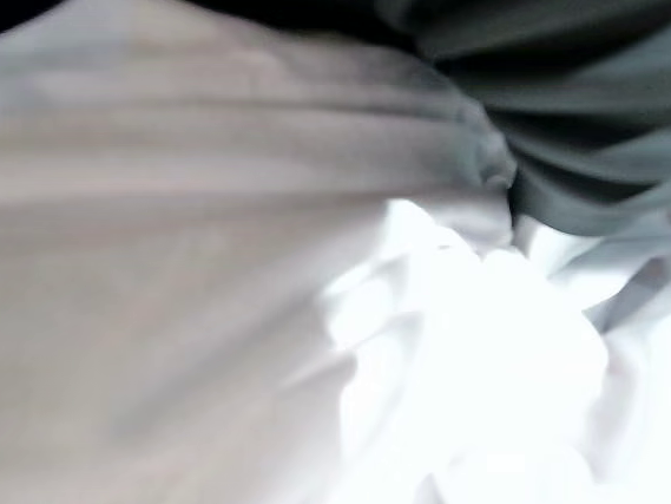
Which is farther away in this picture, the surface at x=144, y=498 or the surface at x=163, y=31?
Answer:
The surface at x=163, y=31.
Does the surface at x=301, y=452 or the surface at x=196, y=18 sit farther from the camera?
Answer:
The surface at x=196, y=18.
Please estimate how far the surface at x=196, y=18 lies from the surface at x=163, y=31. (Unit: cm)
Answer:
1.0 centimeters.
